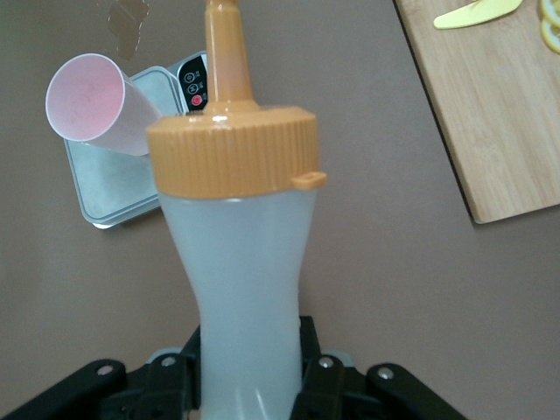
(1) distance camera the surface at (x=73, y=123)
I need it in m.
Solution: 0.28 m
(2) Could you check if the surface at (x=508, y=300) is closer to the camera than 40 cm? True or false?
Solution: true
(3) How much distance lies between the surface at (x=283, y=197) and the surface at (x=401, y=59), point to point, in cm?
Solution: 32 cm
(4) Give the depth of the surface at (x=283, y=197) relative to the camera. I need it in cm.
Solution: 9 cm
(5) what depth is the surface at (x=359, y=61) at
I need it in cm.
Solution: 35 cm
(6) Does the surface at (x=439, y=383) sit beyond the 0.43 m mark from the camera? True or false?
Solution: false
